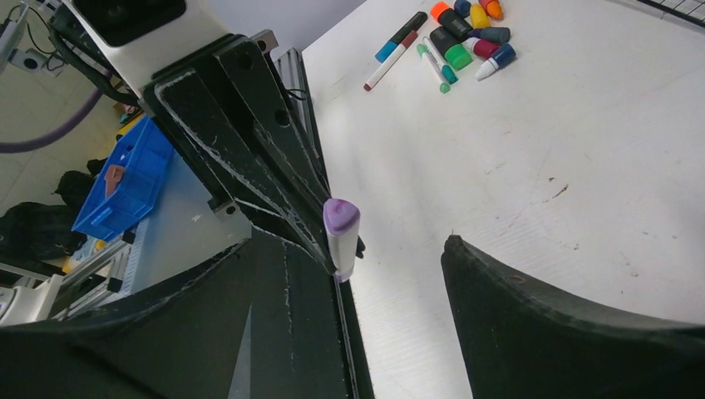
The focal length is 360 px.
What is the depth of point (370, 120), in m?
0.533
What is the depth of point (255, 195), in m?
0.204
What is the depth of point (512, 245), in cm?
32.5
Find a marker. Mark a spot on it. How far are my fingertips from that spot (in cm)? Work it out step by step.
Where the fingertips would meet: at (350, 245), depth ~ 14.9 cm
Marker: at (412, 35), depth ~ 56.8 cm
Forward = object depth - fingertip depth = 56.8 - 14.9 = 41.9 cm
Right of the fingertips ~ 9.6 cm
Down from the fingertips ~ -28.4 cm
Distance = sqrt(forward**2 + right**2 + down**2) = sqrt(41.9**2 + 9.6**2 + (-28.4)**2) = 51.5 cm
